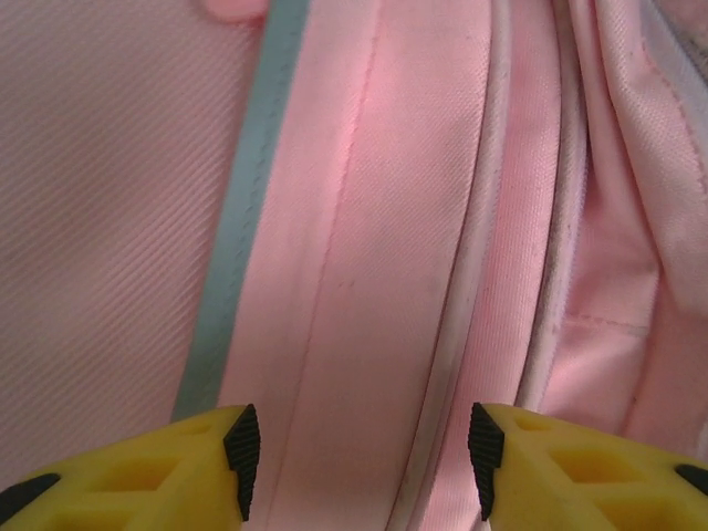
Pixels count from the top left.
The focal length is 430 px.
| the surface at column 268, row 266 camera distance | 0.100 m |
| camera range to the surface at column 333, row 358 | 0.103 m |
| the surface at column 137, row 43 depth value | 0.096 m |
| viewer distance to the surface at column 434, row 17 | 0.105 m |
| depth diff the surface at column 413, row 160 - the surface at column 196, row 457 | 0.036 m |
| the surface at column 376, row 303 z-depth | 0.103 m |
